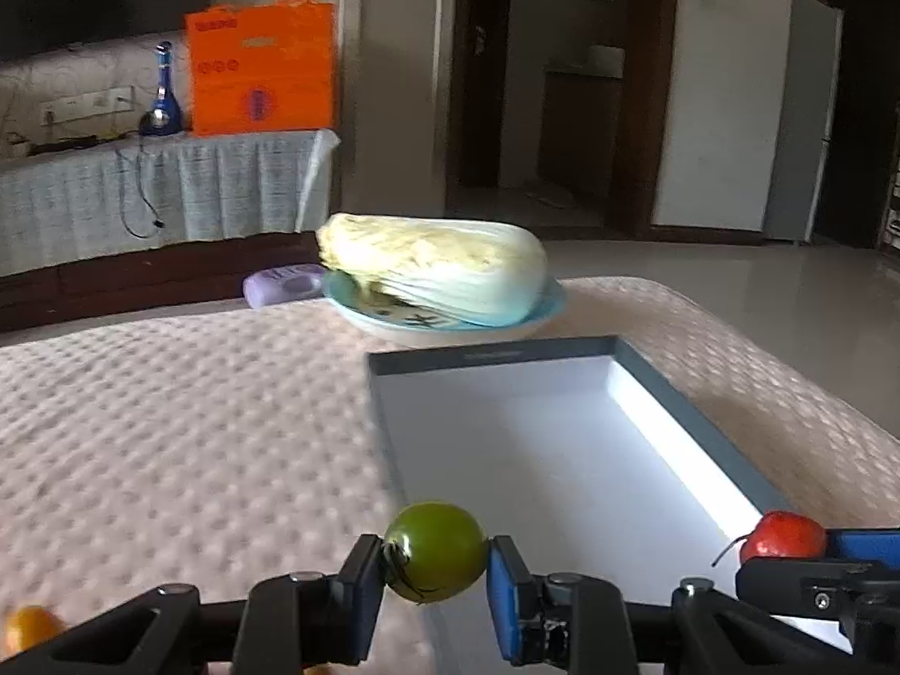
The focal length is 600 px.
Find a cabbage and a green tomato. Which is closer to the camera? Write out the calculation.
Cabbage: pixel (438, 276), depth ≈ 46.9 cm
Green tomato: pixel (436, 561), depth ≈ 14.6 cm
Compare the depths: 14.6 < 46.9
Closer to the camera: green tomato
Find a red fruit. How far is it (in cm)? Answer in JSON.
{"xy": [782, 537], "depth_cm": 17.6}
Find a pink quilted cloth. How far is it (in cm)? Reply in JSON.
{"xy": [79, 453], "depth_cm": 33.1}
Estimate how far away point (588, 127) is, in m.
2.943
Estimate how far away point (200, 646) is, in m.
0.091
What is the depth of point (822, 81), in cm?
244.5
